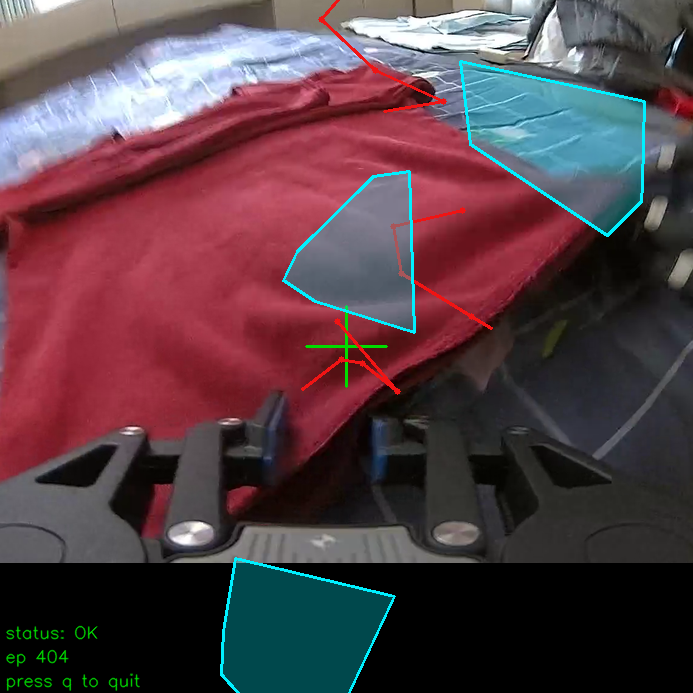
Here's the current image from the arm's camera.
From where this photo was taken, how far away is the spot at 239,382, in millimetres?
The depth is 181 millimetres.
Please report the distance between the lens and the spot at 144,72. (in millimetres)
Around 979 millimetres.
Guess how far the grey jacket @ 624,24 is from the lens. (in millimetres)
Looks like 596 millimetres.
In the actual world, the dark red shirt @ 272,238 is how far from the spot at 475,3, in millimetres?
Just about 2307 millimetres.
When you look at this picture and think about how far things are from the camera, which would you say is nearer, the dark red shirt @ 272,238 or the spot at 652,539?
The spot at 652,539 is the nearer one.
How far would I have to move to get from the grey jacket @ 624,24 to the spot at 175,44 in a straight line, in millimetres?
About 1110 millimetres apart.
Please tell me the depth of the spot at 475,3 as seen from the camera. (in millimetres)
Estimated at 1940 millimetres.
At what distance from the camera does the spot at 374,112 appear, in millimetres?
That's 433 millimetres.
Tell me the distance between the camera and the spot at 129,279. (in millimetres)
Estimated at 257 millimetres.
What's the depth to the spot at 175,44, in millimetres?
That's 1082 millimetres.
